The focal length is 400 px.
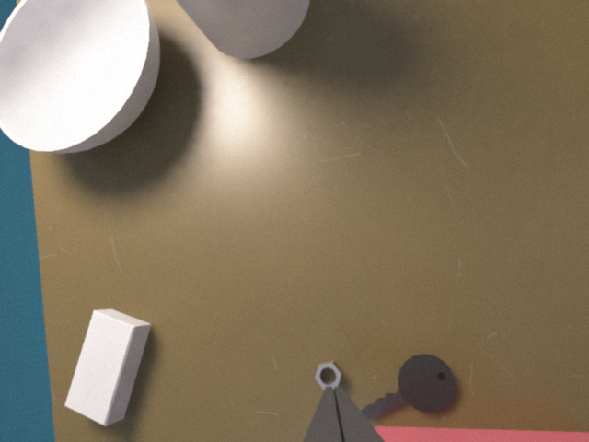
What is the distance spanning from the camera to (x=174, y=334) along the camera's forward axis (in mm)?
252

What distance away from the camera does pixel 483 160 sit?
0.215m

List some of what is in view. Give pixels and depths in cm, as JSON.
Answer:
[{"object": "nut", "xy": [320, 374], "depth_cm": 21.7}, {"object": "block", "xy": [108, 366], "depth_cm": 24.2}, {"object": "key", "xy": [418, 388], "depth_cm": 20.4}, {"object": "bowl", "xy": [75, 71], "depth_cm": 30.6}]

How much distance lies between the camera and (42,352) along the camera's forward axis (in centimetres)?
125.0

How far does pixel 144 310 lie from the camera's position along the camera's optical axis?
0.261 metres

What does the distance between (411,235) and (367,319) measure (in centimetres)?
5.2

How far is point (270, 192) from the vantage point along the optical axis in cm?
24.8

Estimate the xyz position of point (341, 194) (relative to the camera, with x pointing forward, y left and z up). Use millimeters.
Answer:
(235, -28, 15)

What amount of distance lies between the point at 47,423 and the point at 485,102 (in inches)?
57.43

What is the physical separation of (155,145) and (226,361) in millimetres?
152

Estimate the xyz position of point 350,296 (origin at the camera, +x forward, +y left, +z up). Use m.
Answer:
(0.224, -0.031, -0.042)

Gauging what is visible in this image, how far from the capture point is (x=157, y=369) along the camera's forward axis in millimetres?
252

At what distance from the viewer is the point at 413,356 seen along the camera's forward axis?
207mm

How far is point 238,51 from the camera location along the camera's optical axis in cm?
26.0

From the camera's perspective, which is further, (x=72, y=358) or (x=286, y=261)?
(x=72, y=358)

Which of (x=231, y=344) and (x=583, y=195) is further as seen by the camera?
(x=231, y=344)

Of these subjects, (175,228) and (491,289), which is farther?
(175,228)

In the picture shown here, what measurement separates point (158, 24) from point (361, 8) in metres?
0.149
